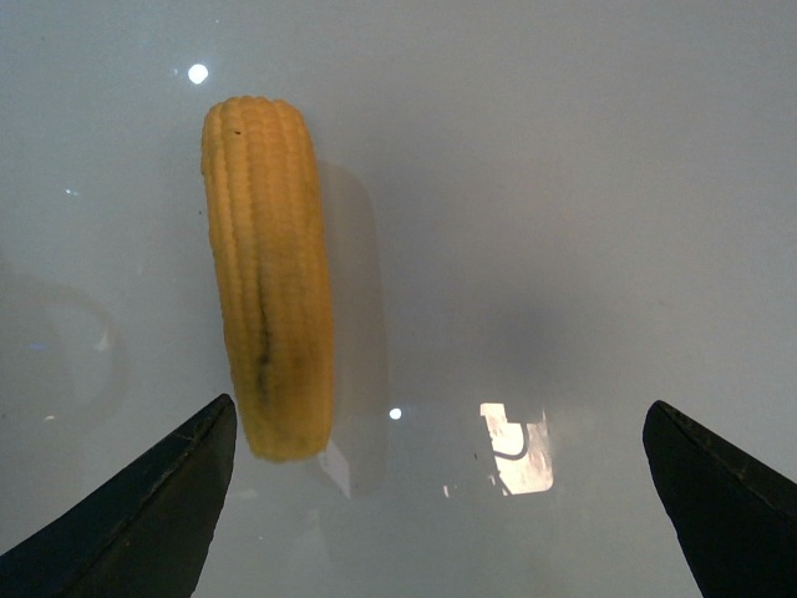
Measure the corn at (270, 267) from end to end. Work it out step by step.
True size ≈ 14.6 cm
Edge pixels: (251, 98), (292, 458)
Size in pixels = √((292 − 251)² + (458 − 98)²) = 362 px
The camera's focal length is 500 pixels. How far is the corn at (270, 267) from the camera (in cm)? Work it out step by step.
Distance = focal length × true size / size in pixels = 500 × 14.6 / 362 = 20.2 cm
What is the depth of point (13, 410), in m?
0.252
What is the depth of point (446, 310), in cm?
24.4
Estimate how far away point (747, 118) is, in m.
0.241
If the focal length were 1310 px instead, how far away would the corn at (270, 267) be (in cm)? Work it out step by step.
Distance = focal length × true size / size in pixels = 1310 × 14.6 / 362 = 52.8 cm
